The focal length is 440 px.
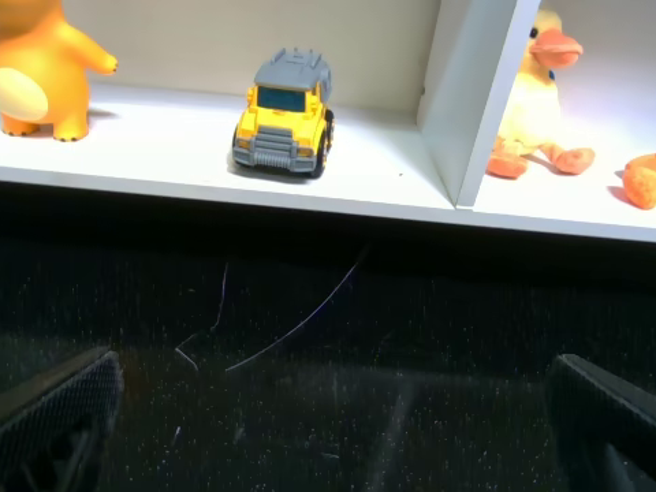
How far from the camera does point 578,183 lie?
354 millimetres

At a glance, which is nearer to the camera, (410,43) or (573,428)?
(573,428)

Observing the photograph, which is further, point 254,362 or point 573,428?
point 254,362

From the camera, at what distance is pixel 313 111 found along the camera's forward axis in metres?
0.29

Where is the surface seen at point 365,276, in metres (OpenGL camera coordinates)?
(0.032, -0.026, -0.383)

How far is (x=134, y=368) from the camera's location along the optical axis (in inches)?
10.90

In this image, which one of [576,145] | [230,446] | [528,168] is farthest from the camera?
[576,145]

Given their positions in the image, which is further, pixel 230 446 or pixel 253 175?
pixel 253 175

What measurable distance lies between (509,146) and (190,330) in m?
0.28

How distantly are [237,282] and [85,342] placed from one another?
118 millimetres

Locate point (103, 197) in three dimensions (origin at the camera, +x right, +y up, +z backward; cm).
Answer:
(-23.2, 5.0, -44.4)

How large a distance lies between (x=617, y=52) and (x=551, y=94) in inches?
3.59

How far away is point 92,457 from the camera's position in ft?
0.29

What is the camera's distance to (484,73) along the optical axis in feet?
0.91

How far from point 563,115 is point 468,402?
0.916 ft

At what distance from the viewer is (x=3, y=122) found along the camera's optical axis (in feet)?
1.04

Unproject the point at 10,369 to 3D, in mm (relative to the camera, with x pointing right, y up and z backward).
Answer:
(-198, -77, -264)

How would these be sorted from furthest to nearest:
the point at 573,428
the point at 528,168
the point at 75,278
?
1. the point at 528,168
2. the point at 75,278
3. the point at 573,428

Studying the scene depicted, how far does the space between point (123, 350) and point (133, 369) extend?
1.9 centimetres

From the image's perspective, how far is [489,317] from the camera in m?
0.36

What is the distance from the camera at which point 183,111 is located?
0.40 metres

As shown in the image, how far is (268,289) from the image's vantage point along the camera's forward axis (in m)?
0.35

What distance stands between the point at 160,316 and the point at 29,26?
8.37 inches
